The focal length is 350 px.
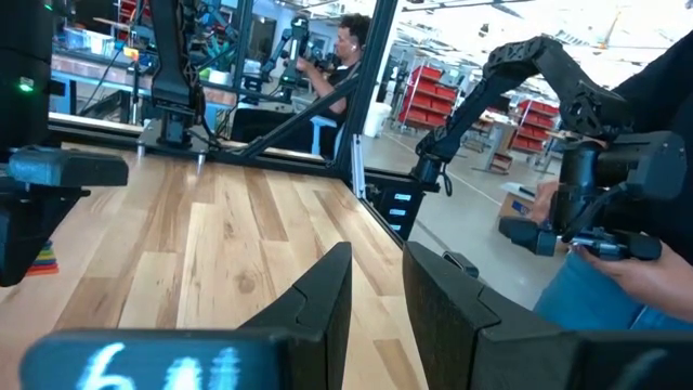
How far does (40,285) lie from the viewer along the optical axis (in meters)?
0.311

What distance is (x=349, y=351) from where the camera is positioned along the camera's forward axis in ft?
1.096

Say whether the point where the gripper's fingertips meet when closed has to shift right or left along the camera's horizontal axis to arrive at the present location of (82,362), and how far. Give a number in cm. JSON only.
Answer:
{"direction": "left", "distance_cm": 3.7}

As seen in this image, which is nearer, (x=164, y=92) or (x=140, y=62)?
(x=164, y=92)

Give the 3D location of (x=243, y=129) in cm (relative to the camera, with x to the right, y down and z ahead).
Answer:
(-52.8, -34.1, 175.0)

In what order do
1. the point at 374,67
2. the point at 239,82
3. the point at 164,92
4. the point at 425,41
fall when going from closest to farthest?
the point at 164,92 < the point at 374,67 < the point at 239,82 < the point at 425,41

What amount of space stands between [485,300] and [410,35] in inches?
185.82

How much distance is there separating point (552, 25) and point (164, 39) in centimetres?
502.1

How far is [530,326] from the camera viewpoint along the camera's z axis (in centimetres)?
5.8

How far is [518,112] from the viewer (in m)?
4.512

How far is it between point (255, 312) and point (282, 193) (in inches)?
13.24

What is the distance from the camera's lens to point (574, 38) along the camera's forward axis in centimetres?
424.0

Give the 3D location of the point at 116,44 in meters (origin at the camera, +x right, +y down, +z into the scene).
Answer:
(-1.121, -0.737, 1.674)

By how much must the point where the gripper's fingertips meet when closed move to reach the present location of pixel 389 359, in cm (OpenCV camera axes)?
(2.9, 13.7, 22.9)

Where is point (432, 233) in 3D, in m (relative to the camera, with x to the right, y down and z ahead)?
(0.689, 0.293, 2.887)

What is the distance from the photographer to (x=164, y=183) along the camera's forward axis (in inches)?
22.46

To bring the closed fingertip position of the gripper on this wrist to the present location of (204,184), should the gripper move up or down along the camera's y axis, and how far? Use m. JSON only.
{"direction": "up", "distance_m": 0.042}

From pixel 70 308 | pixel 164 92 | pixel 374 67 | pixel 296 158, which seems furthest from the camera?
pixel 296 158

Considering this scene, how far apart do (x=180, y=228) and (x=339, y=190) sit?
1.216ft

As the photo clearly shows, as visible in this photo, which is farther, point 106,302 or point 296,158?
point 296,158

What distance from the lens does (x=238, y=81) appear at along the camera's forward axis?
73.77 inches

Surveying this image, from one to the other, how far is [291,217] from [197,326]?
27.7cm

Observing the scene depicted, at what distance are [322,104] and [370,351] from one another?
21.52 inches

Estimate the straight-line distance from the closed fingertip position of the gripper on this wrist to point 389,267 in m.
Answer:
0.409

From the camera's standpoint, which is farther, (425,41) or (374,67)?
(425,41)

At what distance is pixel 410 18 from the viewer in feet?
13.863

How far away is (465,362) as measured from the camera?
64 mm
